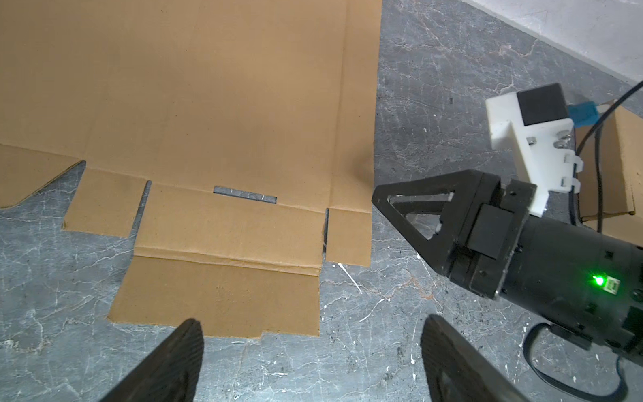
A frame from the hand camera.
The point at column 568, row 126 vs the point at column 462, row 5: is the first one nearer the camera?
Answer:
Yep.
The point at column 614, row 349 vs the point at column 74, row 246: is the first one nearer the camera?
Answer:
Yep.
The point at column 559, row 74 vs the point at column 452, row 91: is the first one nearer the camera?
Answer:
Nope.
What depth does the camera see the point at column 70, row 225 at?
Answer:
It's roughly 0.205 m from the lens.
